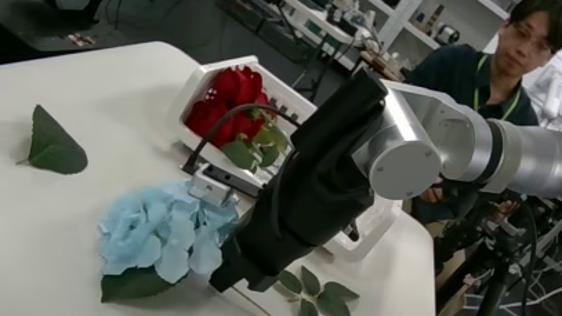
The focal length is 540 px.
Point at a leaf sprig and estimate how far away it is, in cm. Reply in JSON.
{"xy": [309, 295], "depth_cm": 70.8}
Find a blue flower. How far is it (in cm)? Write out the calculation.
Location: (171, 231)
Edge pixels: (100, 248), (237, 220)
Apparent size = sqrt((237 - 100)**2 + (248 - 220)**2) = 140 px
Real size ~ 13.9 cm
Distance from the camera = focal length * real size / apparent size = 540 * 13.9 / 140 = 53.6 cm
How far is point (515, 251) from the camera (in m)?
1.22
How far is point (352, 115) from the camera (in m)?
0.47
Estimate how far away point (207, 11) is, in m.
4.58
